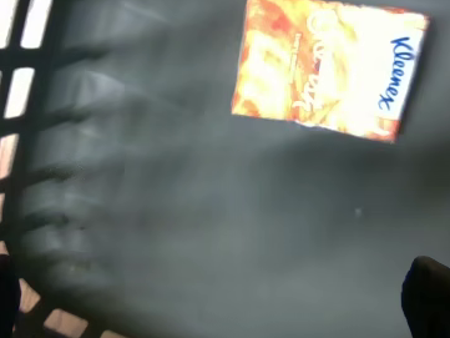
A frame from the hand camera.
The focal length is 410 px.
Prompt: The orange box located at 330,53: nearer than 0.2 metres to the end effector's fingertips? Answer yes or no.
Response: yes

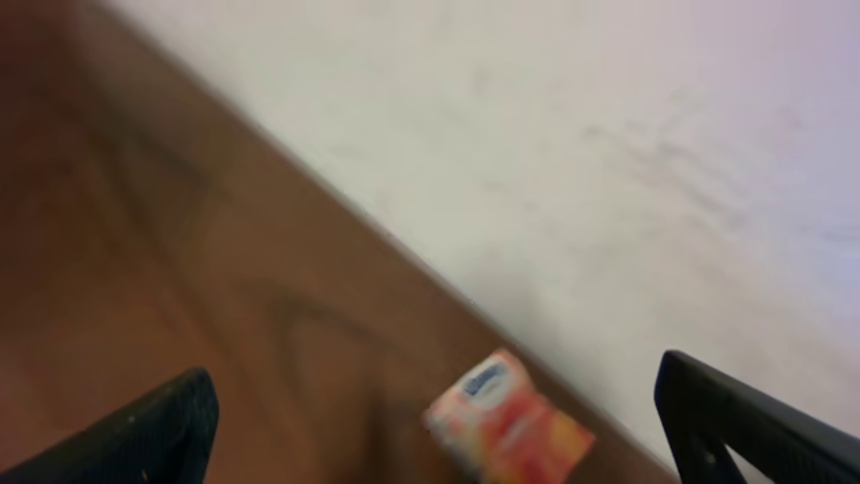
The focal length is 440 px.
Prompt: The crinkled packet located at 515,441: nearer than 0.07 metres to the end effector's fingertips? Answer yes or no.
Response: no

